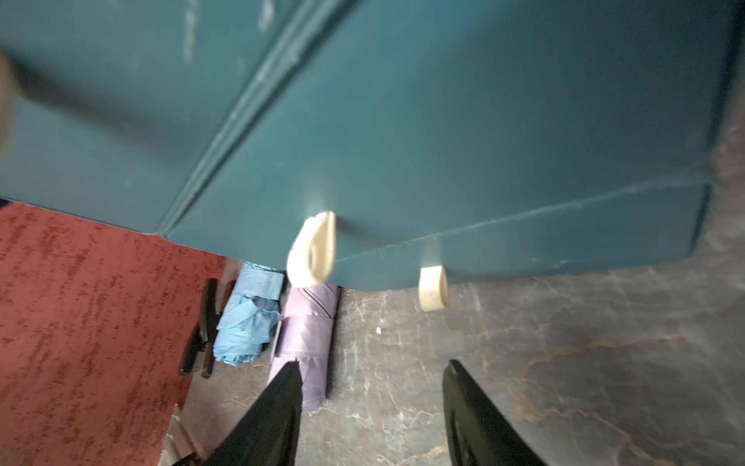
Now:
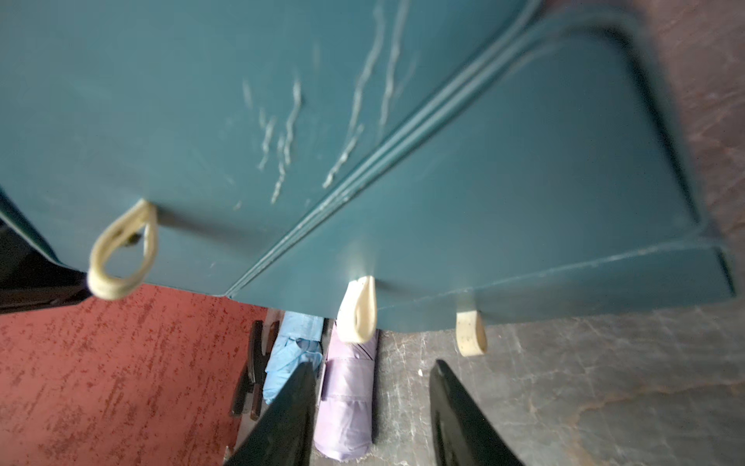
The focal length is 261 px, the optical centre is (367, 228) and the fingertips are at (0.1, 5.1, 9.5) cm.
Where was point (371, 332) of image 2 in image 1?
[328, 278]
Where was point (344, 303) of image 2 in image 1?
[298, 240]
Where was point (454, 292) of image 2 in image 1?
[421, 240]
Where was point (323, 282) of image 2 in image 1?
[274, 218]
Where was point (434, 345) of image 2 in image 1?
[394, 304]
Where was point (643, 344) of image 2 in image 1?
[597, 302]
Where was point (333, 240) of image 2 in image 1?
[282, 147]
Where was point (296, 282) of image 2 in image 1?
[243, 217]
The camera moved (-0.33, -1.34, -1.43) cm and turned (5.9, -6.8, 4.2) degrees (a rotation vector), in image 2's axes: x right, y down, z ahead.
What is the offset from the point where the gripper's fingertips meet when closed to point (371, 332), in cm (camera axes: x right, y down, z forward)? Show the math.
In image 1: (328, 278)
Lens distortion: small, but non-square pixels can throw off triangulation
Depth by eye ≈ 9.8 cm
Right of the camera ≈ 0.2 cm
Down from the camera ≈ 3.7 cm
Offset = (right, down, depth) - fingertips = (0.2, 3.7, 9.8) - (0.1, 5.1, 9.5) = (0.1, -1.4, 0.3) cm
Between the fingers? maybe
